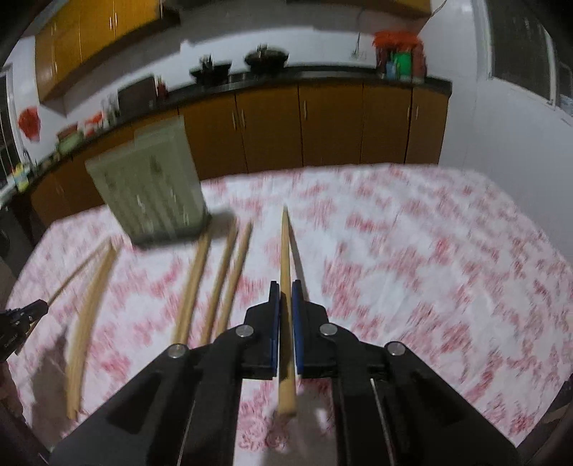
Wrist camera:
> When you look at this picture and think about how far things are from the camera, which would you say is nearer, the spot at column 340, row 144 or the spot at column 354, row 289? Reply in plain English.
Depth-wise, of the spot at column 340, row 144 and the spot at column 354, row 289, the nearer is the spot at column 354, row 289.
> Is the spot at column 322, row 192 or the spot at column 253, row 234 the nearer one? Reply in plain English.
Of the two, the spot at column 322, row 192 and the spot at column 253, row 234, the one nearest the camera is the spot at column 253, row 234.
> Which of the two, the spot at column 359, row 119 or the spot at column 328, row 409, is further from the camera? Reply in plain English.
Given the spot at column 359, row 119 and the spot at column 328, row 409, the farther one from the lens is the spot at column 359, row 119.
